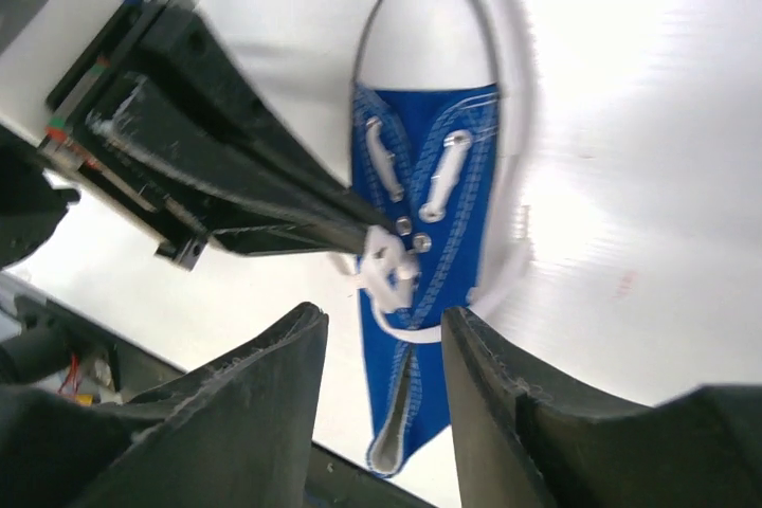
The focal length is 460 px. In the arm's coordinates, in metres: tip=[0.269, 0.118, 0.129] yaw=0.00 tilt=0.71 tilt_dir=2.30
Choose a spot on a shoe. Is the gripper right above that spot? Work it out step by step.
Shoe: pixel (432, 148)
Where the gripper would land: (468, 238)
Offset right in the image ≈ -0.018 m
Offset up in the image ≈ 0.040 m
Image right, in the arm's axes = (cos(yaw), sin(yaw)) = (cos(0.00), sin(0.00)) = (1.000, 0.000)
Image up, in the arm's axes = (-sin(yaw), cos(yaw)) = (0.000, 1.000)
Move = offset right × image right + offset up × image up = -0.018 × (1.000, 0.000) + 0.040 × (0.000, 1.000) = (-0.018, 0.040) m
New position = tip + move = (0.269, 0.118) + (-0.018, 0.040) = (0.251, 0.158) m
Length of the move = √((-0.018)² + 0.040²) = 0.044 m
Lined up (within 0.02 m)? 0.044 ≥ 0.02, so no
